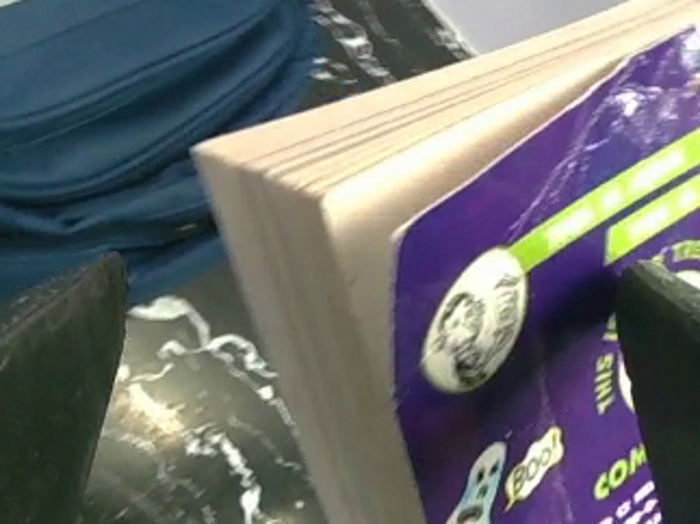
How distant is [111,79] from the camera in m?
0.373

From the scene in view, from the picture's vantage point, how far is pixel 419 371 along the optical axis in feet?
0.410

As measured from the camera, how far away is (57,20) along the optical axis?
0.364 metres

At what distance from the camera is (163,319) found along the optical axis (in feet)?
1.442

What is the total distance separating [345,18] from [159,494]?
0.375 meters

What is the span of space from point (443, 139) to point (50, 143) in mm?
291

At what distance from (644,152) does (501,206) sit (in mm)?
34

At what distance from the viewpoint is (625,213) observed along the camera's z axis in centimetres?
14.2

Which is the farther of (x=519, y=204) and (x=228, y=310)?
(x=228, y=310)

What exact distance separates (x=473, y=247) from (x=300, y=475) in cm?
36.1

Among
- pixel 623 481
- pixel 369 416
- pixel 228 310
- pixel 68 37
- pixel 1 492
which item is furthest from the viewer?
pixel 228 310

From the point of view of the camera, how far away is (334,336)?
124 mm

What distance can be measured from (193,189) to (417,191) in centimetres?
29.7

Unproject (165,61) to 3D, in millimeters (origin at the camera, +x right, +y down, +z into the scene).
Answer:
(-87, -95, 395)

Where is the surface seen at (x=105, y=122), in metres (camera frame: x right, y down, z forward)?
(-0.112, -0.064, 0.384)

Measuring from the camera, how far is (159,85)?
1.312 ft

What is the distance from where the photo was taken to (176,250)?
0.394m

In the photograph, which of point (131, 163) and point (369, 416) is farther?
point (131, 163)

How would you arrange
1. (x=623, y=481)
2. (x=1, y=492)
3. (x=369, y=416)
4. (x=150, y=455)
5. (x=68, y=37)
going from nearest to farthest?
(x=1, y=492) → (x=369, y=416) → (x=623, y=481) → (x=68, y=37) → (x=150, y=455)

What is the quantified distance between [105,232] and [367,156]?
0.920 feet

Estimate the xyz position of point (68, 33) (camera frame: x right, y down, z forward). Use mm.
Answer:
(-124, -101, 366)

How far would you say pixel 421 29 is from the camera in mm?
686

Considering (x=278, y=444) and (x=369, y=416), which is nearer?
(x=369, y=416)
